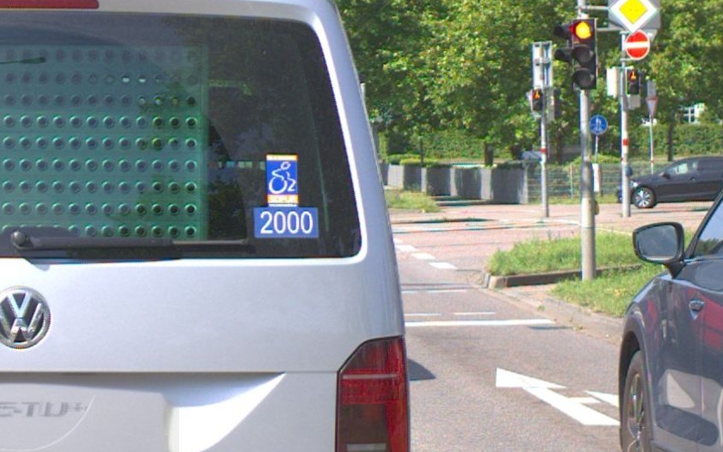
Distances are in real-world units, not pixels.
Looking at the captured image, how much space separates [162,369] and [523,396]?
508 inches

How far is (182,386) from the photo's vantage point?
252 inches

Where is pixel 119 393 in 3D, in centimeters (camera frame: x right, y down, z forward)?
(-55, 38, 671)

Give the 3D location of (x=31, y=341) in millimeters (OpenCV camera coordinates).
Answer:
(-706, 245, 6288)

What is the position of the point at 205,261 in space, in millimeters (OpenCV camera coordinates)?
(-342, 76, 6457)

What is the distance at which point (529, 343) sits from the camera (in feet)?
83.4

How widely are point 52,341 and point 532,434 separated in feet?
35.6

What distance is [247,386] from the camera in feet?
21.2

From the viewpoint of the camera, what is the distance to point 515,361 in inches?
911

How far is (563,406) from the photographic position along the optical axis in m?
18.8

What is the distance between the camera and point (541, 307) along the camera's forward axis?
31234 millimetres

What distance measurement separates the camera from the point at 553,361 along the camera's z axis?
2315 centimetres

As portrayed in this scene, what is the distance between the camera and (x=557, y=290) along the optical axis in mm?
34351

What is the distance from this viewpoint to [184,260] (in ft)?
21.2
